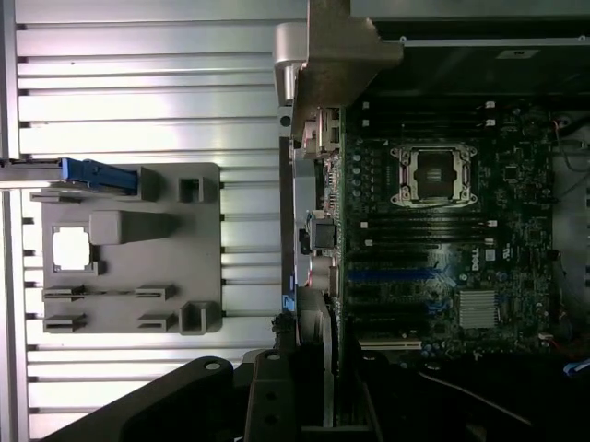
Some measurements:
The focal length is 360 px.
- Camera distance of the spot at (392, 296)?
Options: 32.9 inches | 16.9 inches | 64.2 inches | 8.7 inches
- 16.9 inches
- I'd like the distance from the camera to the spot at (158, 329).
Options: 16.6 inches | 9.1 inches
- 16.6 inches
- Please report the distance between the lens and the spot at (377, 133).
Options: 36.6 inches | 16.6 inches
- 16.6 inches
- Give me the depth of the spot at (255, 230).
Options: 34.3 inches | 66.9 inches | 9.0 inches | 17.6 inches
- 17.6 inches
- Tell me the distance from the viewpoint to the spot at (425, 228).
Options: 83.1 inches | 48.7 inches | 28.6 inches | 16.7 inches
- 16.7 inches
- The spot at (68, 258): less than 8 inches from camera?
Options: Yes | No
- No
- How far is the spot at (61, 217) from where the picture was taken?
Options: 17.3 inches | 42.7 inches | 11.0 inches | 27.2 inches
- 17.3 inches
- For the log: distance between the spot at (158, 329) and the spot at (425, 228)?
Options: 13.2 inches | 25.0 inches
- 13.2 inches
